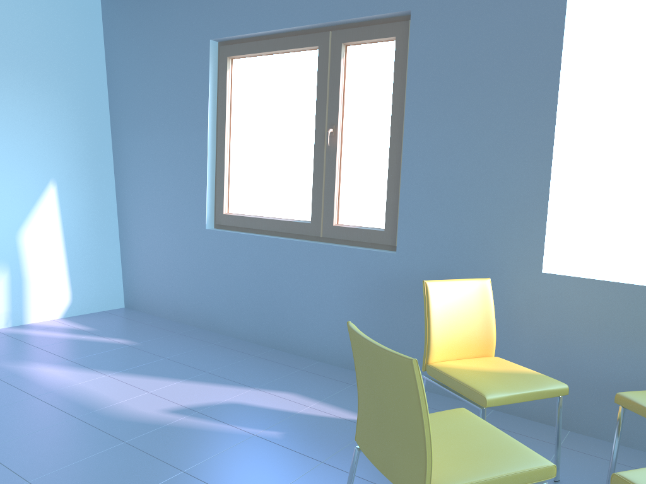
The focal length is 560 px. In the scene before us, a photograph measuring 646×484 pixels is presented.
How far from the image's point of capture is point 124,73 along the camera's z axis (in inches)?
168

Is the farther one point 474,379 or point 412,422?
point 474,379

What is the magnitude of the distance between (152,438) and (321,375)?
1.08m

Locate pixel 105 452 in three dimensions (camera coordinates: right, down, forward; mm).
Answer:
(-850, 820, 2181)

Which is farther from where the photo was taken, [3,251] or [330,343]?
[3,251]

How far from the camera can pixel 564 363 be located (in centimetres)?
256

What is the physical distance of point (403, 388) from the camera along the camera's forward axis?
1.34 m

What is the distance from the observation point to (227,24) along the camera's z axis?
361 centimetres

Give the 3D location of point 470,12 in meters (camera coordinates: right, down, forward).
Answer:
(0.71, -1.10, 2.70)

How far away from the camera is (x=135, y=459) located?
2141mm

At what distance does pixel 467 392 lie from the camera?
79.3 inches

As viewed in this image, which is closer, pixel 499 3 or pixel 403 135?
pixel 499 3

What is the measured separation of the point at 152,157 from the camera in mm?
4138

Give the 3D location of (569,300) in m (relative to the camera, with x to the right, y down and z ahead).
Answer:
(1.11, 0.26, 2.52)

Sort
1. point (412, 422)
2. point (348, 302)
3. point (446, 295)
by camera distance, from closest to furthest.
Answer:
point (412, 422) → point (446, 295) → point (348, 302)

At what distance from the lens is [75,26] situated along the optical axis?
13.7 ft

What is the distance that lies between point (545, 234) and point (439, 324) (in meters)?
0.71

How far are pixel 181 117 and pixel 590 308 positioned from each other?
2868 mm

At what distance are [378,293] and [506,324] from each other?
713 mm

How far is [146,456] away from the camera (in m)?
2.16

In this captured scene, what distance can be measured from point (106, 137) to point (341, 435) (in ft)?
10.2

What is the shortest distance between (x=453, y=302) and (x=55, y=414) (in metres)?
1.81

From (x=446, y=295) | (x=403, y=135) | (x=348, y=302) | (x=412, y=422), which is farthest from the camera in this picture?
(x=348, y=302)
